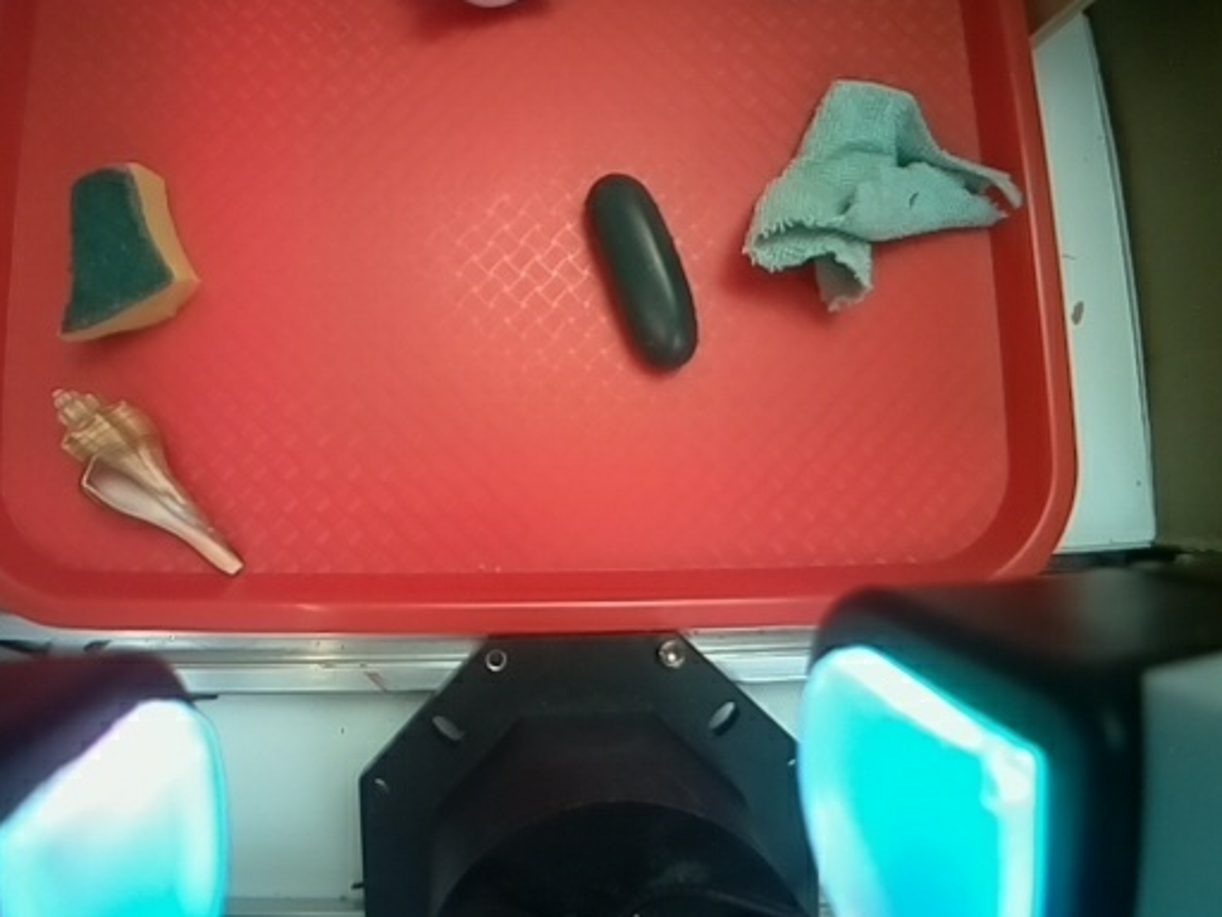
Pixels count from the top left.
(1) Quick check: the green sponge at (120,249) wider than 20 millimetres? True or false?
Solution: true
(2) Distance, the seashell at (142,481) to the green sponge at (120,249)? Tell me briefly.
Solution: The distance is about 88 millimetres.
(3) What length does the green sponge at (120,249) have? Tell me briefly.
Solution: That's around 64 millimetres.
